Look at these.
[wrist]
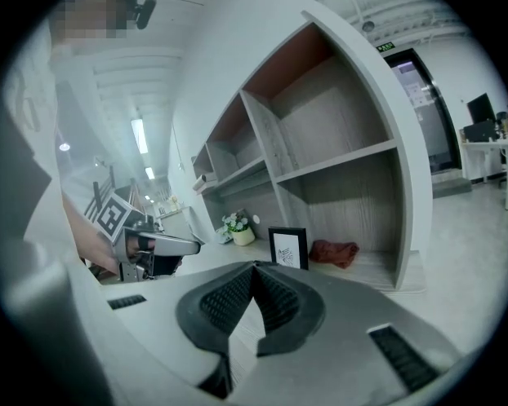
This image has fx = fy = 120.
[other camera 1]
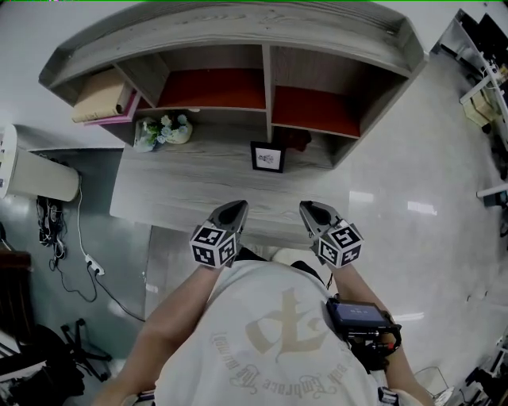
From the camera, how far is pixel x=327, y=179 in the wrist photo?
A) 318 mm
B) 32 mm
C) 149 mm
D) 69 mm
A)
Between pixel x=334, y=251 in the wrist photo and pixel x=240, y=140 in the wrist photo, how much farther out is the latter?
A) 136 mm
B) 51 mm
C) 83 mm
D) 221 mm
D)
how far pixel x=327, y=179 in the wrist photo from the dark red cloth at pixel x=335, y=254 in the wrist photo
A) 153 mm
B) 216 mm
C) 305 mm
B)
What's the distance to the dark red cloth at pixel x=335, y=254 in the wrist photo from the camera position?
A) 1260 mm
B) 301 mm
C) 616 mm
B)
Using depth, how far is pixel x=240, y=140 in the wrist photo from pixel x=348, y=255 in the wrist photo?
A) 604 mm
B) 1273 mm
A)
